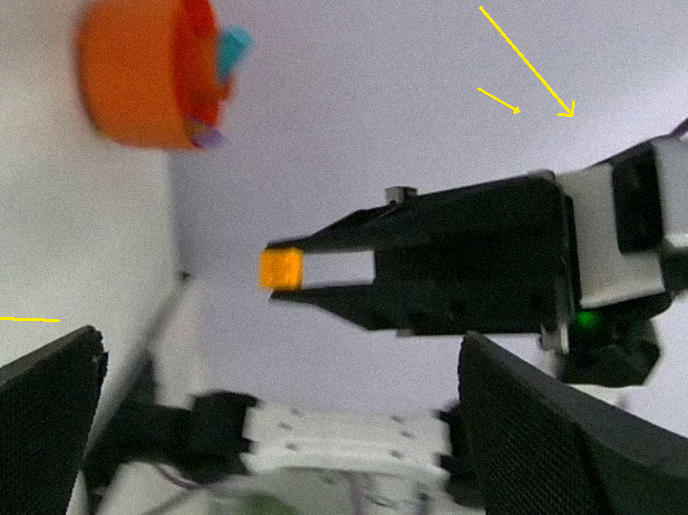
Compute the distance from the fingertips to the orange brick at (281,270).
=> ~10.7 cm
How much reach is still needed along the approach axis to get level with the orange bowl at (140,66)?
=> ~36.4 cm
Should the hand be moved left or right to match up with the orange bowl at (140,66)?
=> left
